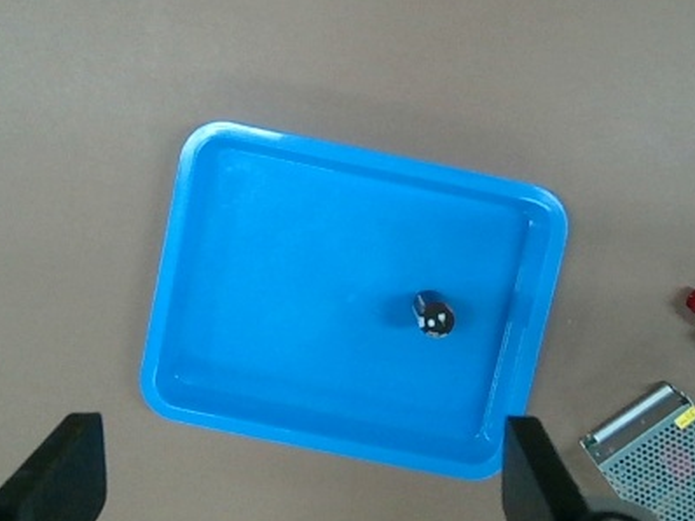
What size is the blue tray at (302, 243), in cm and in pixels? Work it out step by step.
Physical size ≈ 33.3 cm
Edges: (161, 263), (539, 340)
Apparent size = √((539 - 161)² + (340 - 263)²) = 386 px
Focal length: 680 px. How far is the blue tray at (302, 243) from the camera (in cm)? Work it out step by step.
Depth = focal length · physical size / apparent size = 680 · 33.3 / 386 = 58.7 cm
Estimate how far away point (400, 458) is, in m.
0.593
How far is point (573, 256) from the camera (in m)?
0.611
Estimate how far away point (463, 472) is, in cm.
59.6
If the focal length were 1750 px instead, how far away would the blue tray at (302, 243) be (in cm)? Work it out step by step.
Depth = focal length · physical size / apparent size = 1750 · 33.3 / 386 = 151.0 cm
